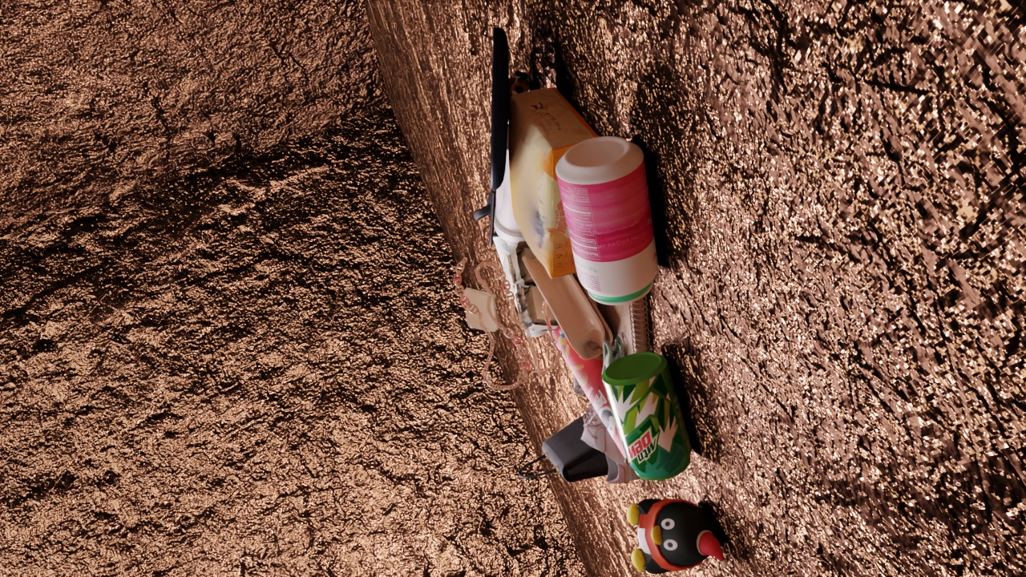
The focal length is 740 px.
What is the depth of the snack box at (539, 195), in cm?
93.7
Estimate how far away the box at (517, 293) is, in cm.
117.2
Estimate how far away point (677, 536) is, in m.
0.931
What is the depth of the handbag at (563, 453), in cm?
131.1
